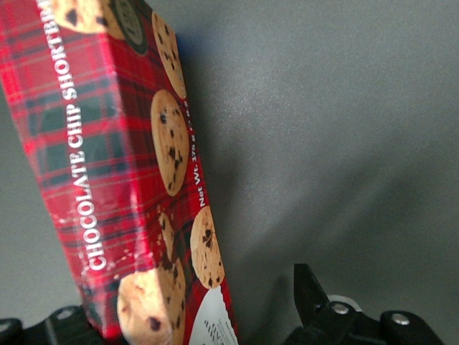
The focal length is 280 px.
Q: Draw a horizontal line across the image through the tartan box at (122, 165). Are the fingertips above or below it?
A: Below.
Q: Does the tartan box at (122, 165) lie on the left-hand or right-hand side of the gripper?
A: Left.
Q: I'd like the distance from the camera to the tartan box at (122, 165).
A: 0.090 m.
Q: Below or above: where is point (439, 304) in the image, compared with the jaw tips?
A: Below.
